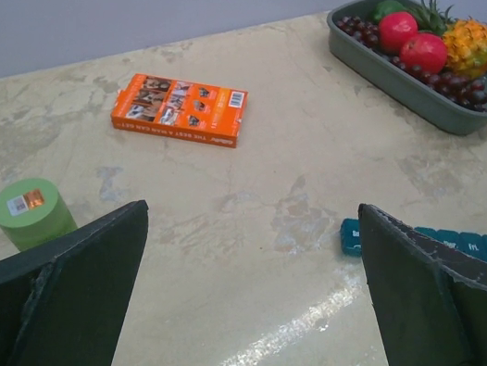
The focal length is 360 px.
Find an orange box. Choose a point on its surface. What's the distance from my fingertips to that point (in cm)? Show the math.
Where the fingertips would meet: pixel (251, 213), depth ≈ 14.8 cm
Orange box: pixel (156, 105), depth ≈ 50.7 cm
Ahead = object depth - fingertip depth = 50.7 - 14.8 = 35.9 cm
Right of the fingertips ≈ -15.5 cm
Down from the fingertips ≈ -9.3 cm
Straight-line distance = sqrt(ahead^2 + right^2 + down^2) = sqrt(35.9^2 + (-15.5)^2 + (-9.3)^2) = 40.2 cm
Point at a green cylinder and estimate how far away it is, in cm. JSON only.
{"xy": [30, 210], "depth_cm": 29.2}
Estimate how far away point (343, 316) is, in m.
0.371
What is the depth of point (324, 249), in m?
0.419
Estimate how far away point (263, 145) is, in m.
0.516
